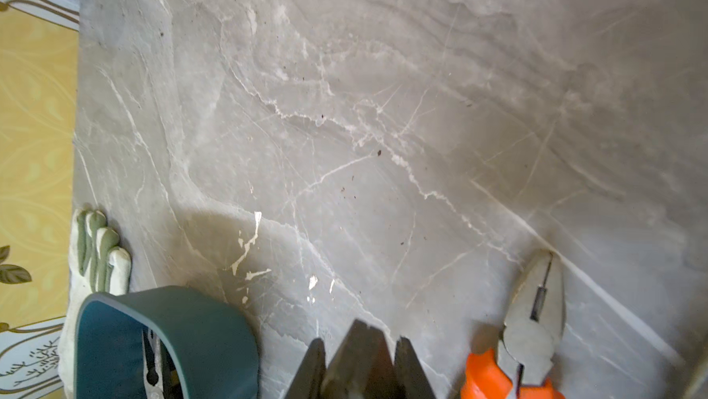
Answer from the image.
**The orange pliers at (520,364) is fixed in place. Closer to the camera or farther from it: which way does the white glove at (98,261) have to go to reach it?
A) farther B) closer**
B) closer

**The orange pliers at (520,364) doesn't move. Which way, right or left, does the white glove at (98,261) need to travel in the image to reach it?
A) left B) right**
B) right

